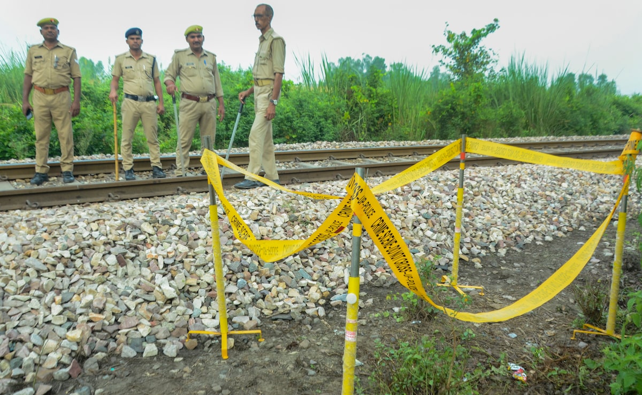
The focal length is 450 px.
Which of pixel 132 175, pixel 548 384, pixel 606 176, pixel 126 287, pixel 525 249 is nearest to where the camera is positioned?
pixel 548 384

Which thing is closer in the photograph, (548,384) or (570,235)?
(548,384)

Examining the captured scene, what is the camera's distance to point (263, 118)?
6293mm

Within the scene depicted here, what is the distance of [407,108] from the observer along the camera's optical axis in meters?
13.9

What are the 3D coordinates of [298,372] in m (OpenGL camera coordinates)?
(-0.15, -1.17, -3.03)

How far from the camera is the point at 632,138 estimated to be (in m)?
3.25

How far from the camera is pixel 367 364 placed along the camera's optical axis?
3113 millimetres

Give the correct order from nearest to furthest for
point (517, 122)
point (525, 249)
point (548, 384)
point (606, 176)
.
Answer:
point (548, 384)
point (525, 249)
point (606, 176)
point (517, 122)

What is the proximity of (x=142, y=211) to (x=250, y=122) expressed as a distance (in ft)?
23.7

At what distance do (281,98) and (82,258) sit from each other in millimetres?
9934

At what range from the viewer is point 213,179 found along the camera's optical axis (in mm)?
3150

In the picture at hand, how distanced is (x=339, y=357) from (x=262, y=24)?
4.72 metres

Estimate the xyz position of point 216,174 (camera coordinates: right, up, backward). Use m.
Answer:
(-0.74, 0.16, -3.22)

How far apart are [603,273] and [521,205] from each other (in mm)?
1800

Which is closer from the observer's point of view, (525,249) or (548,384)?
(548,384)

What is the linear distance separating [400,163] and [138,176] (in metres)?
4.46

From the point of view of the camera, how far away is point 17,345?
304 cm

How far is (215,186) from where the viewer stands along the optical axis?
312 centimetres

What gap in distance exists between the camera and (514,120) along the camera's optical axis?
1522 centimetres

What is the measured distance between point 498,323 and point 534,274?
1.29 m

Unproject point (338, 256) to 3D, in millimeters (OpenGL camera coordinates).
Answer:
(182, -595, -4598)

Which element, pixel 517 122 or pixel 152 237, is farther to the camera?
pixel 517 122

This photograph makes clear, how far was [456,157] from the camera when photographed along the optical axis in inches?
360
